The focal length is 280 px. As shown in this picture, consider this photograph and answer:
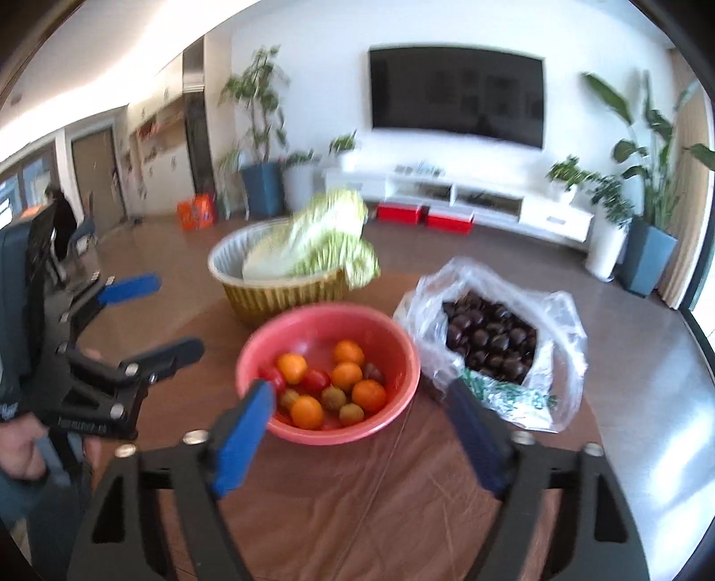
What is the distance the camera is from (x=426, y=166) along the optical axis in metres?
1.893

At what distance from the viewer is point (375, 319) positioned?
339 millimetres

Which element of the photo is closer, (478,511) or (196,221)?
(478,511)

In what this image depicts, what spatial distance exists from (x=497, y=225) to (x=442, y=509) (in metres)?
2.176

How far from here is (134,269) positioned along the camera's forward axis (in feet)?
6.181

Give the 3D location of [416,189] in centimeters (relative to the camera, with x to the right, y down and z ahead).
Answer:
(47.0, -97.4, 202.3)

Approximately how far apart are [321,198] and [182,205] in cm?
281.9

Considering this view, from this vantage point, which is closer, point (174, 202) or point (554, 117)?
point (554, 117)

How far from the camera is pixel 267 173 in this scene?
6.956 ft

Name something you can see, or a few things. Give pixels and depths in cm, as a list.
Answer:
- red bowl (393, 333): 31.8 cm

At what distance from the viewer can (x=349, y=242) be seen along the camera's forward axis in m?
0.347

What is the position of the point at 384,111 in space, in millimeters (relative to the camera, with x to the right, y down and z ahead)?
(206, -1540, 1707)

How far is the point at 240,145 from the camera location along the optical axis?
2.226 m

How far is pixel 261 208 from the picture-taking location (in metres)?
2.373

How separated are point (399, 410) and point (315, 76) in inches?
102.81

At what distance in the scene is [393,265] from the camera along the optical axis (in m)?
1.548

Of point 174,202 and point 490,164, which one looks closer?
point 490,164

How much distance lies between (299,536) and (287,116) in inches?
109.19
